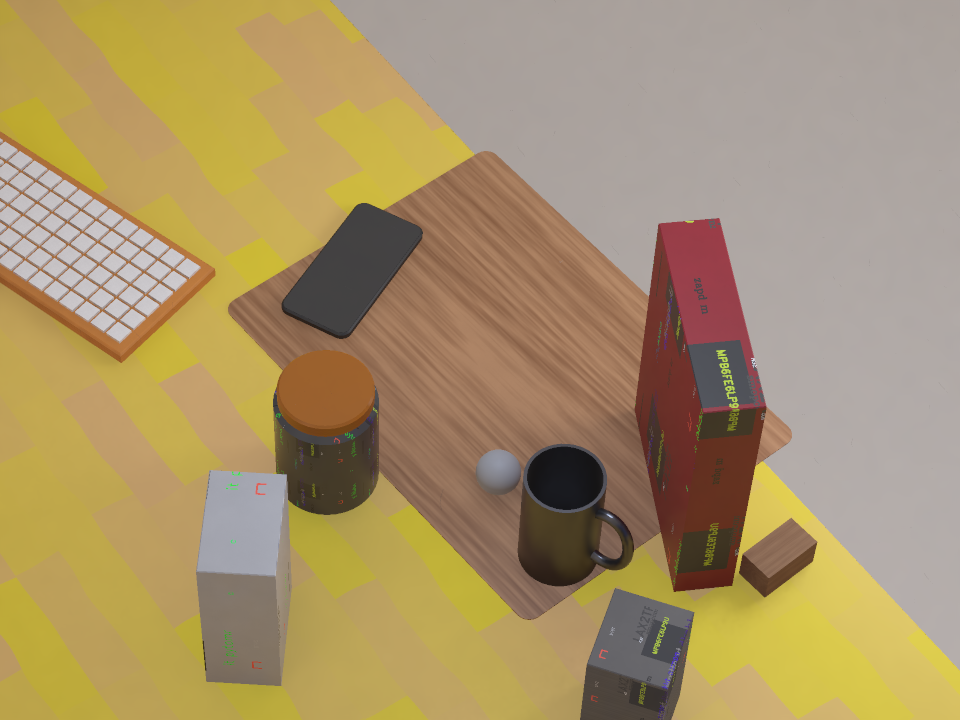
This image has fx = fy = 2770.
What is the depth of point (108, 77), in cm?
270.8
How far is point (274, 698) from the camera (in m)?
2.296
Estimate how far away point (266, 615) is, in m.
2.214
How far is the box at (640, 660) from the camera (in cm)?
229.3
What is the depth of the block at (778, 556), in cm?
240.6
